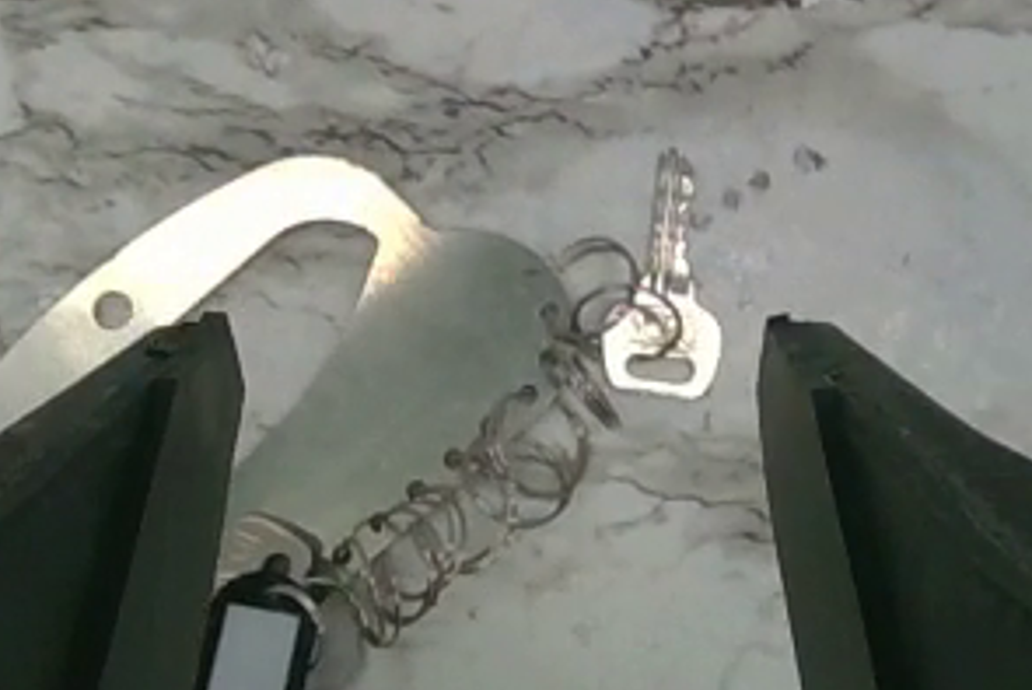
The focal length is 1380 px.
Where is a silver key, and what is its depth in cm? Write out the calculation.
Location: (662, 345)
Edge pixels: (661, 155), (661, 394)
Apparent size = 394 - 155 = 239 px
Actual size ≈ 5.1 cm
Distance from the camera = focal length × actual size / apparent size = 1380 × 5.1 / 239 = 29.4 cm
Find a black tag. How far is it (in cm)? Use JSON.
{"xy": [260, 646], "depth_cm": 26.3}
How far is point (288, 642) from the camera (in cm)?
26.5
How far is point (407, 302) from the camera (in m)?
0.293
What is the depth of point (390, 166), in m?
0.298
